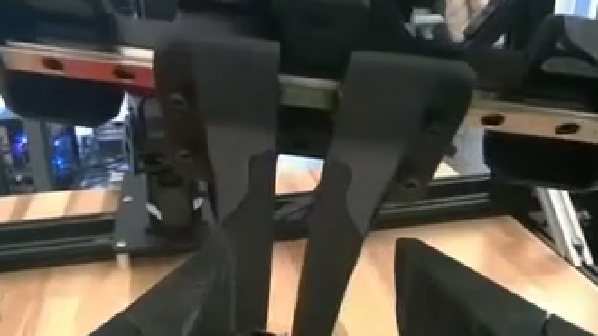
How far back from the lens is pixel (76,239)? about 580mm
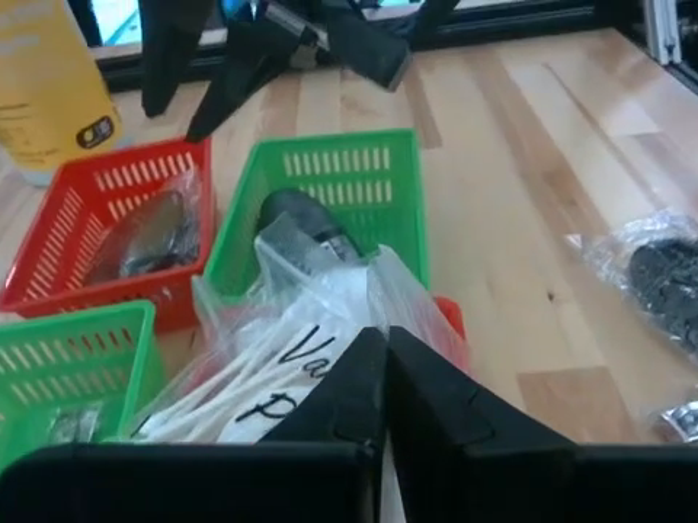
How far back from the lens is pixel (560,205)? about 334mm
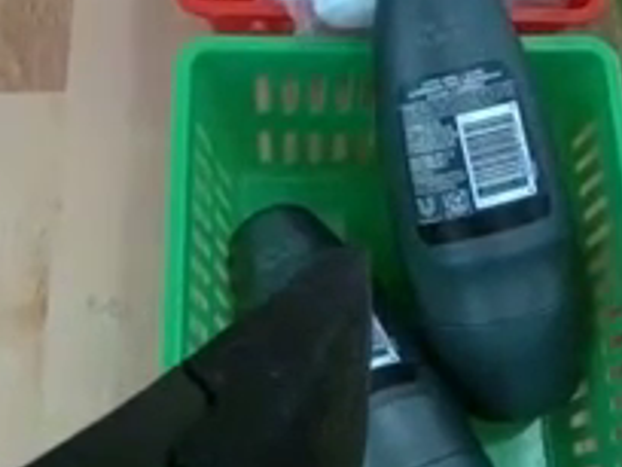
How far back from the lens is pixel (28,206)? about 292mm
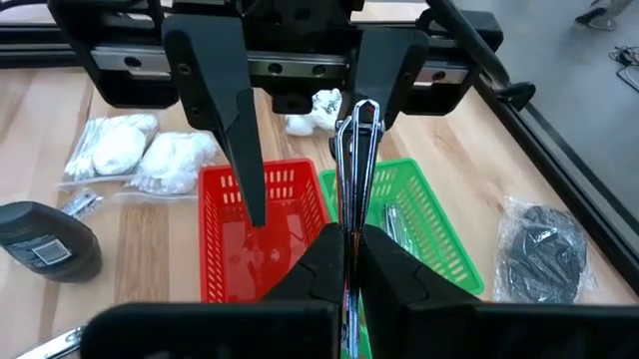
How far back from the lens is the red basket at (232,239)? about 333mm
